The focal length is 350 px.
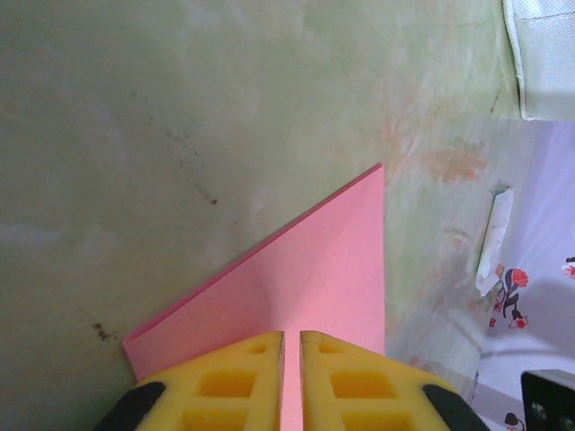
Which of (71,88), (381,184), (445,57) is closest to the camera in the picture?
(71,88)

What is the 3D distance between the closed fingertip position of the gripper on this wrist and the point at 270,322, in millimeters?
6

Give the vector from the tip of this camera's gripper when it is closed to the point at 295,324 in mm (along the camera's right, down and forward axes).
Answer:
(1, 3, 11)

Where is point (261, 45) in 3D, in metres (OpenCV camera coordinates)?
(-0.005, -0.035, 0.072)

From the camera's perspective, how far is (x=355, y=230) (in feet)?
0.40

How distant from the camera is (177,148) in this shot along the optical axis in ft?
0.20

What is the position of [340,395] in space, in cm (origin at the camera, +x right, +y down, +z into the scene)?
(1.1, 3.7, 7.2)

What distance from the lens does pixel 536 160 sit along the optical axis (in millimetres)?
559

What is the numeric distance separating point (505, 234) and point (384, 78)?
452 millimetres

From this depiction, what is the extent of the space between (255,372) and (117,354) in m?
0.03

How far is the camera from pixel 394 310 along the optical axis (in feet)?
0.58

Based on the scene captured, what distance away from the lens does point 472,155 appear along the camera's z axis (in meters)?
0.23

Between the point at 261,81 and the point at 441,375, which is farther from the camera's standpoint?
the point at 441,375

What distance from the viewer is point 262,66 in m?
0.07

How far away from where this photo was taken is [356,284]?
0.435 feet

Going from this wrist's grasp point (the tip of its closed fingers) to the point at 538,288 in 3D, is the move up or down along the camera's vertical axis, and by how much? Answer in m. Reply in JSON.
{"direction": "down", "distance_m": 0.091}

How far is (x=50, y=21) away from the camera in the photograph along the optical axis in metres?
0.04

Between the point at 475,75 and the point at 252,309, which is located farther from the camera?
the point at 475,75

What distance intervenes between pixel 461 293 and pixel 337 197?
0.839ft

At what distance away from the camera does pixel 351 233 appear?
0.12m

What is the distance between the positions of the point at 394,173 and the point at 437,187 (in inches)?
2.38

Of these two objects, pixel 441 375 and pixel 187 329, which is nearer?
pixel 187 329

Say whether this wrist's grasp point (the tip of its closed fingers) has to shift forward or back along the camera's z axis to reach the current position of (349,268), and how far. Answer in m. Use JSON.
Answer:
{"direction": "forward", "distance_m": 0.030}

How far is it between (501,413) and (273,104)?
768 mm

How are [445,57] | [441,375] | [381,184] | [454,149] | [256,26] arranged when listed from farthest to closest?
[441,375] → [454,149] → [445,57] → [381,184] → [256,26]

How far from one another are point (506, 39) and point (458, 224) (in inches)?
4.93

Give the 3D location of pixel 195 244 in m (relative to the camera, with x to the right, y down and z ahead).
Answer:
(-0.018, 0.006, 0.071)
